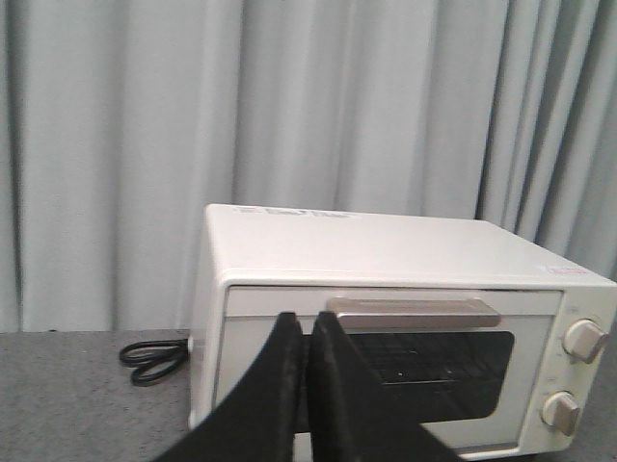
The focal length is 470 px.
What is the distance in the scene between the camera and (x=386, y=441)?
64 mm

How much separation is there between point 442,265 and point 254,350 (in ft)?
0.568

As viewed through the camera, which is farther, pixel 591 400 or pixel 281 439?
pixel 591 400

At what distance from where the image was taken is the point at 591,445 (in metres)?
0.521

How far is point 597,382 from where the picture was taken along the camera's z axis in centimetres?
65.1

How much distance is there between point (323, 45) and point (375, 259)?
325 millimetres

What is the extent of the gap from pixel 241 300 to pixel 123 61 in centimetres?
36.0

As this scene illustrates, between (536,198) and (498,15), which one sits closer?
(498,15)

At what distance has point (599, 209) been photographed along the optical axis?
0.817 m

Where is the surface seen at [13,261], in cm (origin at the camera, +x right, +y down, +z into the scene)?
(-35.3, 5.9, 57.2)

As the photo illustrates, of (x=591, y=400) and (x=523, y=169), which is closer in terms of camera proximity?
(x=591, y=400)

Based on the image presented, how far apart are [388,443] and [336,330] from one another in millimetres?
37

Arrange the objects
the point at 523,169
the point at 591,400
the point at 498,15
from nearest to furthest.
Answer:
the point at 591,400
the point at 498,15
the point at 523,169

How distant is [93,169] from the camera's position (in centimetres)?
56.3

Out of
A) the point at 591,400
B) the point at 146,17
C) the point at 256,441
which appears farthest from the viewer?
the point at 591,400

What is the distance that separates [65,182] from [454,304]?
1.484 ft

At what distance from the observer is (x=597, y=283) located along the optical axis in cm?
41.0

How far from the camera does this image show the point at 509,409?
42.7 cm

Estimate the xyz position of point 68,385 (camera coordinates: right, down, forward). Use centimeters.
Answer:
(-25.4, 18.4, 50.8)

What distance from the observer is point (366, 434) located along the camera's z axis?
66 mm

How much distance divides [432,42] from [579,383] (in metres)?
0.424

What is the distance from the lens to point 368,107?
2.111ft

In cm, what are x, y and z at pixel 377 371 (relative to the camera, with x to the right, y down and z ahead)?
(5.3, 12.5, 37.3)
